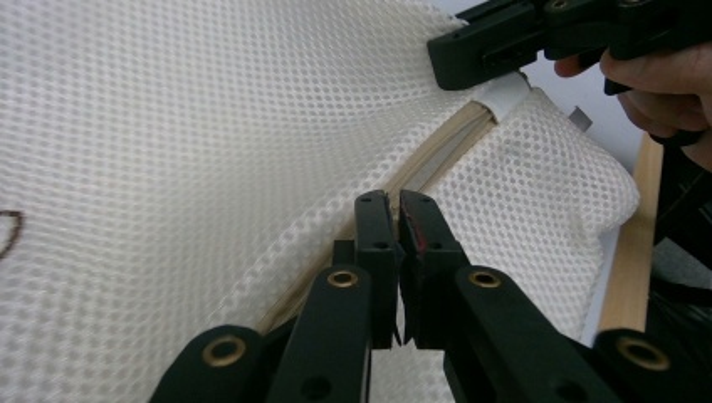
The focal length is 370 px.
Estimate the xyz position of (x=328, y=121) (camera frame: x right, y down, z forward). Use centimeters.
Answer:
(-1.4, -4.0, 18.1)

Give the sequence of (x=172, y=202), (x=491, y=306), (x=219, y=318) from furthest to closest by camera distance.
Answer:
(x=172, y=202), (x=219, y=318), (x=491, y=306)

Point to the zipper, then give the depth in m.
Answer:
(437, 160), 0.145 m

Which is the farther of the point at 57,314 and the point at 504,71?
the point at 504,71

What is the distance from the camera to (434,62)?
0.568ft

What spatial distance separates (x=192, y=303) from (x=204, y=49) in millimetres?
135

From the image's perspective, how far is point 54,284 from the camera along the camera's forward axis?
0.108 metres

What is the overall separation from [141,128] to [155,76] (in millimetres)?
29

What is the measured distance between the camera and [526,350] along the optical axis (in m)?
0.053

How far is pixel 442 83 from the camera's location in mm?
177

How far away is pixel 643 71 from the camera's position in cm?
14.7

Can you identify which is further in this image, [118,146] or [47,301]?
[118,146]

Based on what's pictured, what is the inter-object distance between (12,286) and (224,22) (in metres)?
0.142

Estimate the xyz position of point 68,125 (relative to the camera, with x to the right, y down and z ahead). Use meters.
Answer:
(-0.117, -0.031, 0.147)

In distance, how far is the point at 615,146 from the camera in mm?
250

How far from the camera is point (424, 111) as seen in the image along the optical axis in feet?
0.554

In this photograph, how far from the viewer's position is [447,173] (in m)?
0.144

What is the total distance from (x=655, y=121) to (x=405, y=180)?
13.6cm
